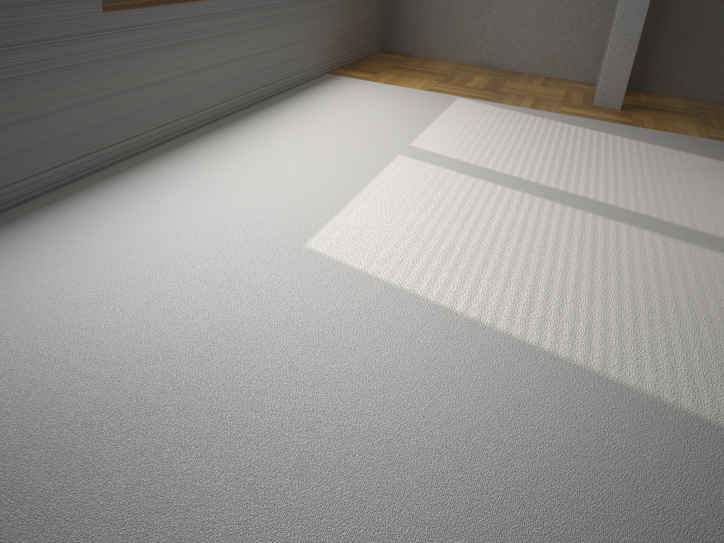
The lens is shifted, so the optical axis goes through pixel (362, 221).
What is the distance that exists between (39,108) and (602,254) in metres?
2.25

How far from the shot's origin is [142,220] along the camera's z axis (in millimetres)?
2372

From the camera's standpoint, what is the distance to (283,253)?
2242 mm

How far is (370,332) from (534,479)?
629 mm

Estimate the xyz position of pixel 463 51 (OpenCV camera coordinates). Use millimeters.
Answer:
(964, -1618, 5939)

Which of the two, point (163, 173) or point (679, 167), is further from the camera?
point (679, 167)

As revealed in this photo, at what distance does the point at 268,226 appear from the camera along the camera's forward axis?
7.96ft

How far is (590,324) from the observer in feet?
6.55

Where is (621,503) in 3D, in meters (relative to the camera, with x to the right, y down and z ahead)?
(0.56, 0.61, 1.36)

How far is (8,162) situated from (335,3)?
3.14m

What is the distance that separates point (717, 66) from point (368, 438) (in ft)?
17.0

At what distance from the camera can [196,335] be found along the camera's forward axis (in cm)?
176

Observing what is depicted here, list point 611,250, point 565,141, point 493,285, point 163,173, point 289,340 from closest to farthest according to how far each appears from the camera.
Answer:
point 289,340
point 493,285
point 611,250
point 163,173
point 565,141

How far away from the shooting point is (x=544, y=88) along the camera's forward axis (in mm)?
5285

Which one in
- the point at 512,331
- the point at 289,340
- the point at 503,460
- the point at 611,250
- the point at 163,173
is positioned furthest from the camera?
the point at 163,173

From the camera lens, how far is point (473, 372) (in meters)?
1.72

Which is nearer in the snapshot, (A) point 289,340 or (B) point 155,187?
(A) point 289,340

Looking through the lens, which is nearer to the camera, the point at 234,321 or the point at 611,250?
the point at 234,321

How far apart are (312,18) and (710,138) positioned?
114 inches

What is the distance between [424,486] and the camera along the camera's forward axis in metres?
1.35

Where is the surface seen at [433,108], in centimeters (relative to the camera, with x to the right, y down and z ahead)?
(49, -78, 431)

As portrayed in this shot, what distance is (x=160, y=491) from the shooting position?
4.19ft

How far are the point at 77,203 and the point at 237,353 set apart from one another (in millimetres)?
1162
